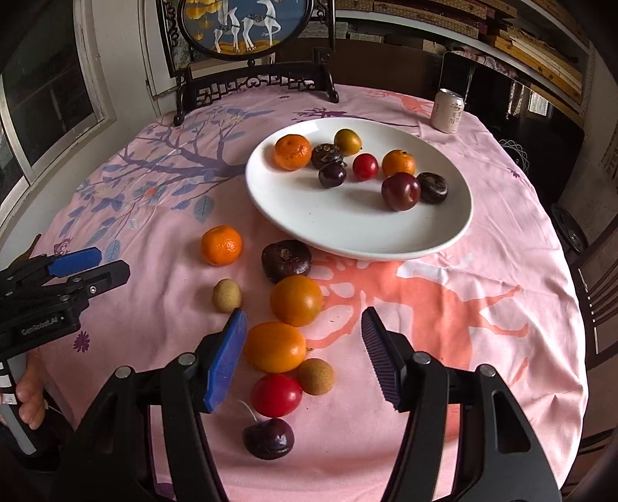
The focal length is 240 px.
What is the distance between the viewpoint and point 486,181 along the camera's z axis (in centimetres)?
28.0

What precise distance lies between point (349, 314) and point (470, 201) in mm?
176

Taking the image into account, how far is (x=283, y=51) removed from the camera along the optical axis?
92.2 centimetres

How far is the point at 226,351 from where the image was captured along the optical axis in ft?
0.28

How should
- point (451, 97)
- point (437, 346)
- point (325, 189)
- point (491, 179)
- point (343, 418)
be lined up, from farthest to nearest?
point (451, 97) → point (491, 179) → point (325, 189) → point (437, 346) → point (343, 418)

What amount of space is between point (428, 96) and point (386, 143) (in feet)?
3.11

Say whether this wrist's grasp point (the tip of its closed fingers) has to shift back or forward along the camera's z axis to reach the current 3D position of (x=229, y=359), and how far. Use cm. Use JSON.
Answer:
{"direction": "back", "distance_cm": 4.2}

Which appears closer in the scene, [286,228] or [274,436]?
[274,436]

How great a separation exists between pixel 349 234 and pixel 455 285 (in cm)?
11.2

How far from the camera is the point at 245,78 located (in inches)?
17.97

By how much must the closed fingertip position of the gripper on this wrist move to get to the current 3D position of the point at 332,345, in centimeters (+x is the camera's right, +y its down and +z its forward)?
(1.8, 3.1, 3.4)

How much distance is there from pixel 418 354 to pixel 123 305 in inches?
9.54

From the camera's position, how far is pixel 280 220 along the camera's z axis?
19.0 centimetres

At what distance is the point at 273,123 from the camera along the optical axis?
369 mm

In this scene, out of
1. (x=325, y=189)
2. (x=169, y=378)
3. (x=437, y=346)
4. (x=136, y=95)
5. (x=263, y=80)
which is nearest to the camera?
(x=169, y=378)

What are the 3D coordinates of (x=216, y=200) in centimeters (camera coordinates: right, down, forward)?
(-10.4, -6.0, 25.8)

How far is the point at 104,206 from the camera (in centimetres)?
27.4

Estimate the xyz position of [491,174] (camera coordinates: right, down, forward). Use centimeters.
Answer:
(30.9, -13.0, 29.1)

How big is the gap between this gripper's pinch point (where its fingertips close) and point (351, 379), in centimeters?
6.3

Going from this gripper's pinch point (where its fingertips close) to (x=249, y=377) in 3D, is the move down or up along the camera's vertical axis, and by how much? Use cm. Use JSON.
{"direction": "down", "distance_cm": 5.2}

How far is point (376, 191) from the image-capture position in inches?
9.92

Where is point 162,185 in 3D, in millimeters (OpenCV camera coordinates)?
(-205, -95, 286)

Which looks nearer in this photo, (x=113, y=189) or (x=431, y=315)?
(x=431, y=315)

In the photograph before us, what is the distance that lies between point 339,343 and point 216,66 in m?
1.54

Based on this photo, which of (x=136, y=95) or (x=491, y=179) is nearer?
(x=491, y=179)

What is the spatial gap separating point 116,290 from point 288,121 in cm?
36.5

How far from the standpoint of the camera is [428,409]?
5.0 cm
